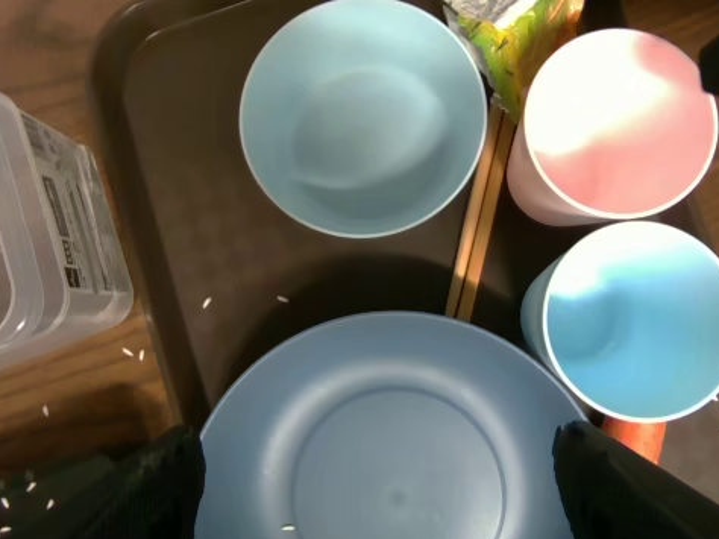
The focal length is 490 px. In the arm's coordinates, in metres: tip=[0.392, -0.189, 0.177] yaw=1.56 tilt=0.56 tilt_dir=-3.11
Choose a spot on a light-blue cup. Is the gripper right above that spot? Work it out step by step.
Light-blue cup: pixel (630, 308)
Where the gripper would land: (386, 369)
Error right in the image ~ 0.125 m
Error up in the image ~ 0.032 m
Image right, in the arm's axes = (cos(yaw), sin(yaw)) = (cos(1.56), sin(1.56)) = (0.011, 1.000)
Image up, in the arm's axes = (-sin(yaw), cos(yaw)) = (-1.000, 0.011)
Move = error right * image right + error up * image up = 0.125 * (0.011, 1.000) + 0.032 * (-1.000, 0.011) = (-0.031, 0.125) m
Target = tip + move = (0.392, -0.189) + (-0.031, 0.125) = (0.361, -0.064) m
Distance to move = sqrt((-0.031)**2 + 0.125**2) = 0.129 m
Lined up (within 0.02 m)? 0.129 >= 0.02, so no
